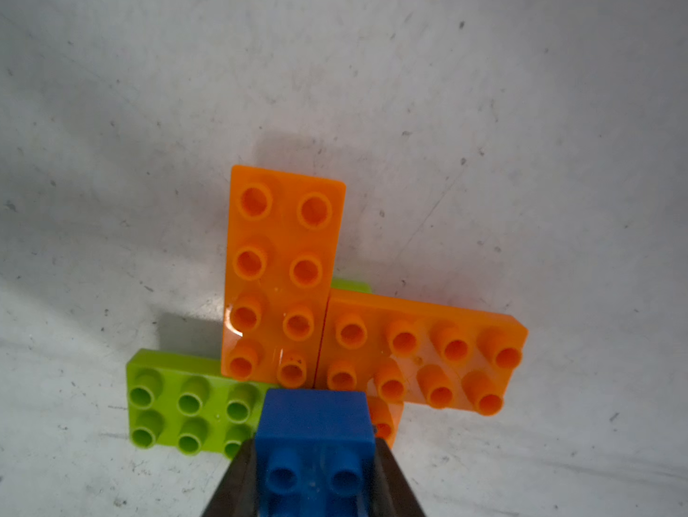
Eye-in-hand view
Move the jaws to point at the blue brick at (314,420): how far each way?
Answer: 2 mm to the left; 17 mm up
